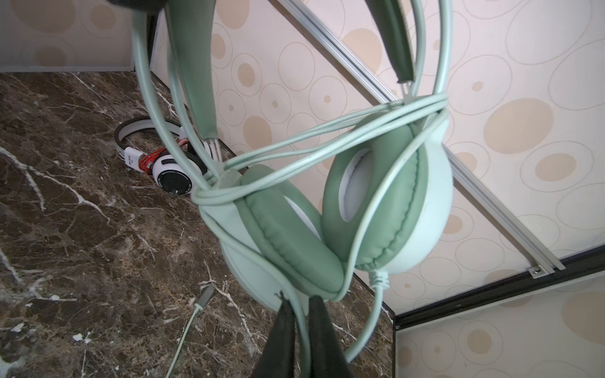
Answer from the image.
Prompt: Range to the surface at (411,306)?
A) 71.3 cm
B) 121.1 cm
C) 42.0 cm
D) 205.7 cm
Response: A

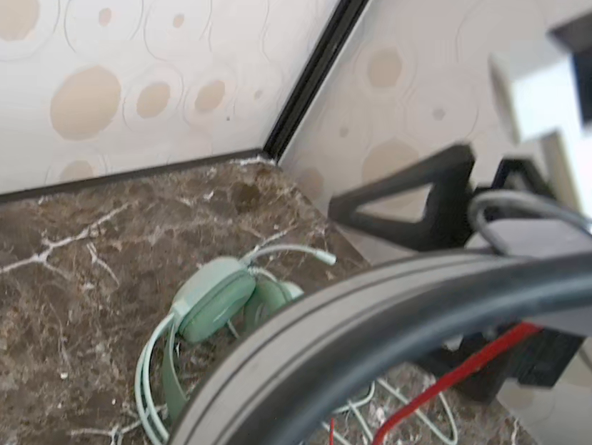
Prompt: Range to the surface at (116,25)?
A) 247.4 cm
B) 56.0 cm
C) 26.6 cm
D) 117.7 cm
Response: B

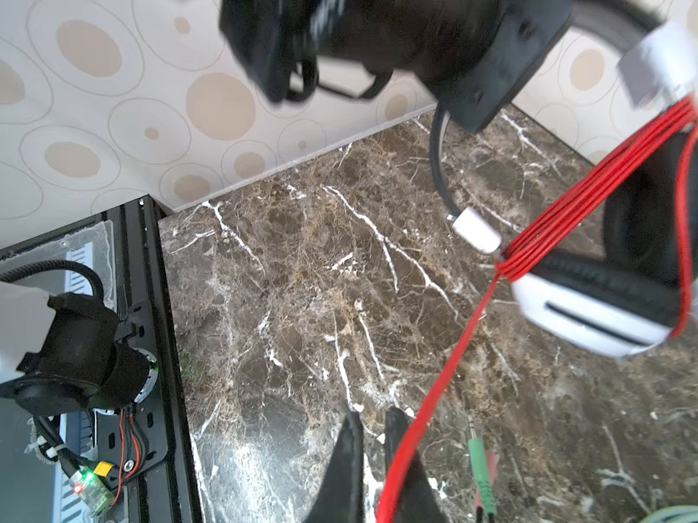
Prompt: Range to the surface at (480,436)?
A) 66.4 cm
B) 14.1 cm
C) 143.8 cm
D) 30.6 cm
Response: D

